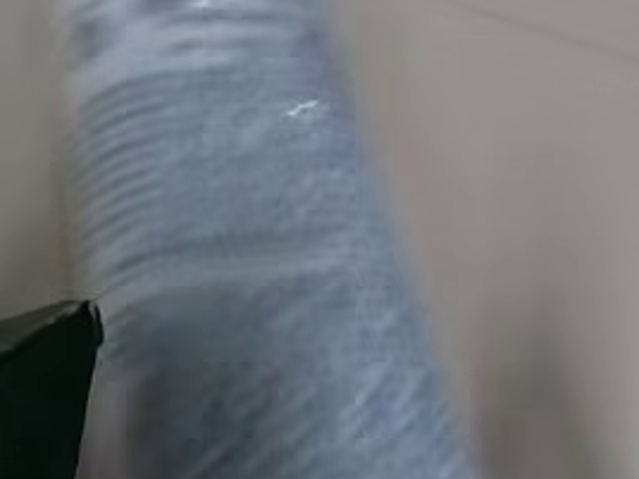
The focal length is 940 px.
How far is the point at [84, 303] from me, looking through this camera? Reply in plain English. In camera coordinates, the point at [84, 303] has a depth of 9.9 cm.
Length of the straight line joining the point at [84, 303] and the point at [301, 387]? Reply in plain English. The Euclidean distance from the point at [84, 303] to the point at [301, 387] measures 3.0 cm.
If I'm looking through this camera, how far away is the point at [172, 182]? Reply in plain English. From the lens, the point at [172, 182] is about 12.9 cm away.
Let me know the depth of the point at [170, 141]. Reply in plain English. Seen from the camera, the point at [170, 141] lies at a depth of 13.2 cm.
is the point at [368, 318] further away than 8 cm from cam
Yes or no? Yes
